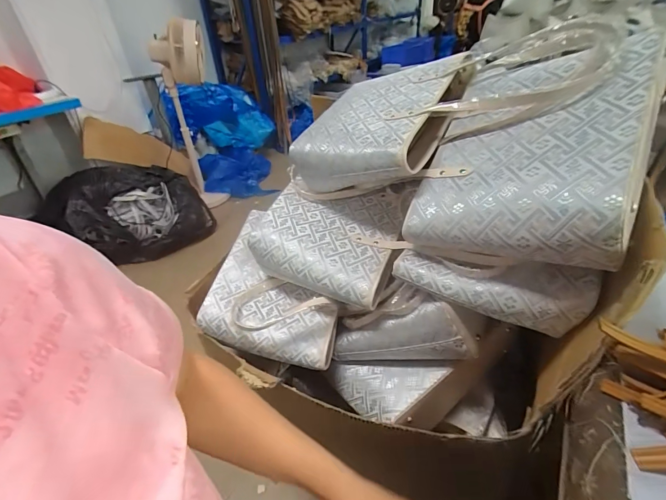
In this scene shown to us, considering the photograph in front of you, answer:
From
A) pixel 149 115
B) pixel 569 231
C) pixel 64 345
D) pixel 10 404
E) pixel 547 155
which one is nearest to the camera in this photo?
pixel 10 404

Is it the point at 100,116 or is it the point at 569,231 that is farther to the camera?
the point at 100,116

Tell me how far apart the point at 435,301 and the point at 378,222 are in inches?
7.67

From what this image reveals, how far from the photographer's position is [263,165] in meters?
2.383

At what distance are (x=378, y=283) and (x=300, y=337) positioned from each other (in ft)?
0.584

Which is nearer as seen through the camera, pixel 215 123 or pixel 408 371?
pixel 408 371

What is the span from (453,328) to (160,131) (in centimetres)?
231.3

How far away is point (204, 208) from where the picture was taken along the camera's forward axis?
1990mm

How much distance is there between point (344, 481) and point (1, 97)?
2.204 metres

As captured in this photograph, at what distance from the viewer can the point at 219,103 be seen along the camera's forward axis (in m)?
2.422

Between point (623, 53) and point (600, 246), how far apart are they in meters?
0.249

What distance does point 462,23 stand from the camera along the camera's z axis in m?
2.362

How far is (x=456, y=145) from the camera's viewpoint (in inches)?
21.26

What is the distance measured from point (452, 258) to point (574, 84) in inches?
10.61

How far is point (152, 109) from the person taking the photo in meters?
2.160

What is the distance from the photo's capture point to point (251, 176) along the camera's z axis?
2.332 metres

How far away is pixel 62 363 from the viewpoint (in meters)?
0.167

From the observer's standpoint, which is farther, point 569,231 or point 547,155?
point 547,155

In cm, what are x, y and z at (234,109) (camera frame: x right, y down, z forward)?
(-71.3, -102.9, 248.7)

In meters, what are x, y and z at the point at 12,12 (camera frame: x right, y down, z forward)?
(-1.537, -1.143, 1.639)

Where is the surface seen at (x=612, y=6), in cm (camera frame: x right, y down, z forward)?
(147.2, -127.9, 175.2)

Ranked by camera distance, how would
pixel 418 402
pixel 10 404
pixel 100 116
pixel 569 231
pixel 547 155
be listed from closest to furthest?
pixel 10 404
pixel 569 231
pixel 547 155
pixel 418 402
pixel 100 116

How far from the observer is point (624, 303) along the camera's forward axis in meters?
0.363
